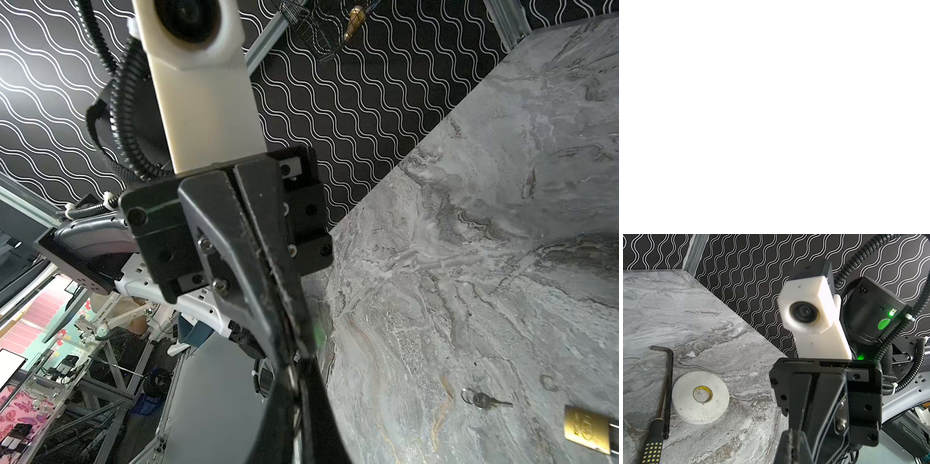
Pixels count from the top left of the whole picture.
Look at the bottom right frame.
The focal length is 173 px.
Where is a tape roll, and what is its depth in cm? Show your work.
Location: (700, 397)
Endpoints: (700, 371), (700, 424)
Size in pixels = 424 - 371 = 53 px
Actual size ≈ 11.8 cm
Distance from the camera = focal length × actual size / size in pixels = 173 × 11.8 / 53 = 38.5 cm
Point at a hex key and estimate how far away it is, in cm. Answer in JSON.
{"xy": [669, 381], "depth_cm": 36.5}
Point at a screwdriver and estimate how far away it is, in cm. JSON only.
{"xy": [650, 457], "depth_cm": 25.5}
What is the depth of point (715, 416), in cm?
37.0
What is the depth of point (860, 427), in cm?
15.2
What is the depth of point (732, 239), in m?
0.670
